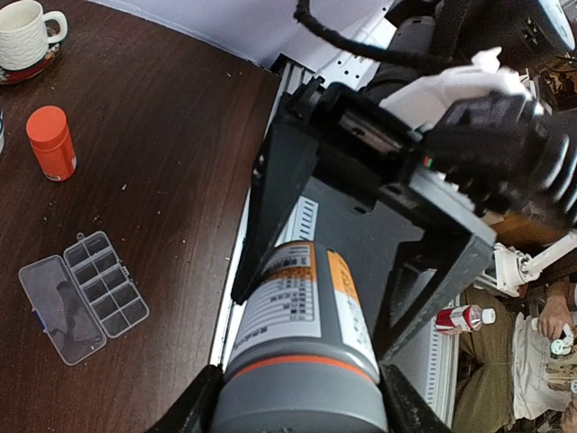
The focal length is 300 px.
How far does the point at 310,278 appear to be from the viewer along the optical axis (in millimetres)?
114

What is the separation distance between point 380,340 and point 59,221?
409 millimetres

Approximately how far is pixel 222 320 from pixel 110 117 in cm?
35.7

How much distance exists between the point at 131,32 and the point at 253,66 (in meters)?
0.269

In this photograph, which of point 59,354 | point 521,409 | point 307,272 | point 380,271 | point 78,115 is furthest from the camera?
point 521,409

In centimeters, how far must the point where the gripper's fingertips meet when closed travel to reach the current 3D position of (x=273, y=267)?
5.1

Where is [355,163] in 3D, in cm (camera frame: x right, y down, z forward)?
(2.8, -3.0, 14.2)

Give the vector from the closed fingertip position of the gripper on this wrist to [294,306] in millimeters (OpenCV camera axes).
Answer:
(-2, -27, 2)

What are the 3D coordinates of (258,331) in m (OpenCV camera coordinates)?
(-0.012, 0.032, 0.087)

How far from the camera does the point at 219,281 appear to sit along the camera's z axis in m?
0.416

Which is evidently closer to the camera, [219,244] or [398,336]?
[398,336]

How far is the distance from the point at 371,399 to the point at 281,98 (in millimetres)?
603

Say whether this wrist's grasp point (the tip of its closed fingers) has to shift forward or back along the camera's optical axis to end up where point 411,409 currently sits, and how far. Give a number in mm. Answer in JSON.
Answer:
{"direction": "back", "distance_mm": 28}

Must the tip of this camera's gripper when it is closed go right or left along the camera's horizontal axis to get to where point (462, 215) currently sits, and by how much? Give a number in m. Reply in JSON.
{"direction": "right", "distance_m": 0.076}

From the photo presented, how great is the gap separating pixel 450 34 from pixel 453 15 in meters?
0.011

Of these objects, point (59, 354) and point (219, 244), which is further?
point (219, 244)

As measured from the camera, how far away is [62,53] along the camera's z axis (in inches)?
14.64

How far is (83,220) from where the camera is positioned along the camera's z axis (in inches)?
13.43

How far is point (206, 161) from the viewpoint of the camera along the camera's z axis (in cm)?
46.1

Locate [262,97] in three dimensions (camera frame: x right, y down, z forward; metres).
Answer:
(-0.067, -0.253, 0.563)

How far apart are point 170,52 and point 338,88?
0.527m

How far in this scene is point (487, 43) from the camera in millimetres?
111

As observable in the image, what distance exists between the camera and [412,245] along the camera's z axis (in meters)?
0.166

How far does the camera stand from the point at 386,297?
0.554ft

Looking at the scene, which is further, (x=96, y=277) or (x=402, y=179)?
(x=96, y=277)

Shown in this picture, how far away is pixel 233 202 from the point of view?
1.524 ft

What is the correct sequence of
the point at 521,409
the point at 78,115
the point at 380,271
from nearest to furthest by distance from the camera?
the point at 78,115 < the point at 380,271 < the point at 521,409
